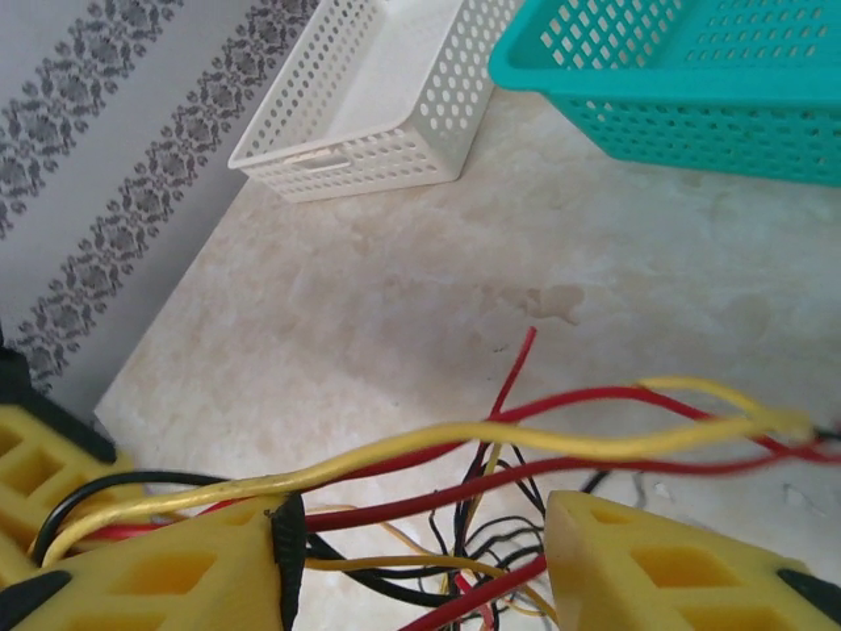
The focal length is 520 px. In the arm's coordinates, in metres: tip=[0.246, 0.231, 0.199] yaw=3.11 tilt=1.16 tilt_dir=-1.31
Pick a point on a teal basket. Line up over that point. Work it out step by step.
Teal basket: at (697, 84)
Spot straight below the gripper: (665, 613)
Gap right in the picture ≈ 0.086 m
Gap up in the picture ≈ 0.175 m
Picture right, in the arm's axes = (cos(yaw), sin(yaw)) = (cos(3.11), sin(3.11)) = (-1.000, 0.032)
Picture up, in the arm's axes = (-sin(yaw), cos(yaw)) = (-0.032, -1.000)
Move = gap right * picture right + gap up * picture up = 0.086 * (-1.000, 0.032) + 0.175 * (-0.032, -1.000) = (-0.092, -0.172) m
Goal = tip + move = (0.246, 0.231) + (-0.092, -0.172) = (0.154, 0.059) m
Length of the move = sqrt((-0.092)^2 + (-0.172)^2) = 0.195 m
Already lined up (within 0.02 m)? 0.195 >= 0.02, so no
